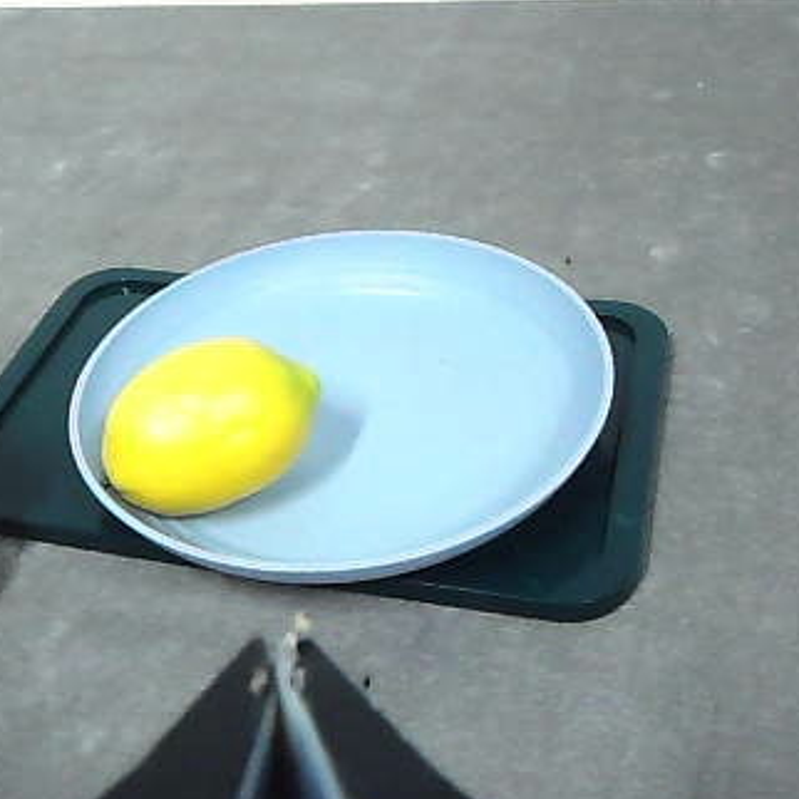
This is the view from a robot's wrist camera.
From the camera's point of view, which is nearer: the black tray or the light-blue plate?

I'd say the black tray.

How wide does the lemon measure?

roughly 7.7 centimeters

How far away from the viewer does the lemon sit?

It's about 36.7 centimeters away.

